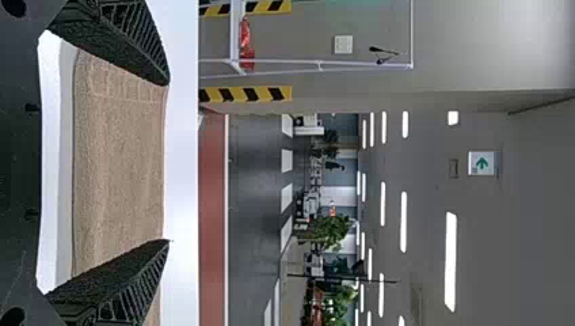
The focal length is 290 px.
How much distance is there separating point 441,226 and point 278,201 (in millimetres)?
3313

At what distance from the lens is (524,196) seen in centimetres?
243.8

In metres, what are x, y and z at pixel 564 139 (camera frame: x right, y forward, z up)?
(1.935, 2.031, 0.157)

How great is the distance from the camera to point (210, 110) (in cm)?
279.0

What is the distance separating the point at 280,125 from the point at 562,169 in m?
5.099

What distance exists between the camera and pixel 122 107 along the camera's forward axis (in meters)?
0.366

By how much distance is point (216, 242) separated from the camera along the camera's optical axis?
3028 mm

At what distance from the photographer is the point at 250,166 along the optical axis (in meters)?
4.198

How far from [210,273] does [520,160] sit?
3.011 meters

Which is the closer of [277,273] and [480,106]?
[480,106]

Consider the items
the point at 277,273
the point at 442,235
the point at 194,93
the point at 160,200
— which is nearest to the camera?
the point at 160,200

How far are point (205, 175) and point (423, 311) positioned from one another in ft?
14.678

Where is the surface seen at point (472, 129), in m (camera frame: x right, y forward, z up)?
(2.110, 3.325, 0.365)

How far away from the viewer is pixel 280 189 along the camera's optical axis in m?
6.621

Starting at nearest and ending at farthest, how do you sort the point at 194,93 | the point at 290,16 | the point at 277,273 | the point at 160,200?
the point at 160,200
the point at 194,93
the point at 290,16
the point at 277,273

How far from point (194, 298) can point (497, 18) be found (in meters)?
2.377

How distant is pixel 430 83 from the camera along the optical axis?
1.962 meters

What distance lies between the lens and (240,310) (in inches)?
151.28

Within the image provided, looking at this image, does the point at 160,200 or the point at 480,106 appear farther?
the point at 480,106

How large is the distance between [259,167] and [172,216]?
169.69 inches

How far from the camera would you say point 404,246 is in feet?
20.179

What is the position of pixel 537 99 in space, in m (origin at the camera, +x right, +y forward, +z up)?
(1.795, 2.086, 0.444)
